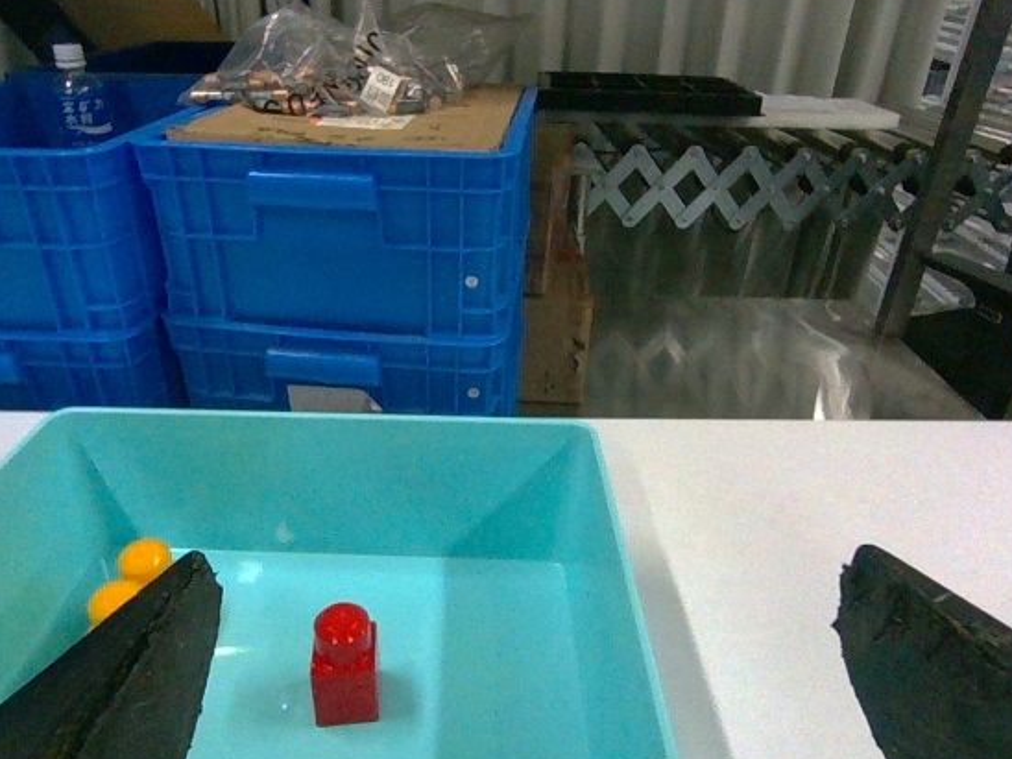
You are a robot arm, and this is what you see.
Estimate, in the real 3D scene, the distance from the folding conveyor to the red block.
~54.2 inches
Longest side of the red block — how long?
~2.4 inches
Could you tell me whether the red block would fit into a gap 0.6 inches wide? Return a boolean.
false
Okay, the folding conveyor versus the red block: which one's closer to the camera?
the red block
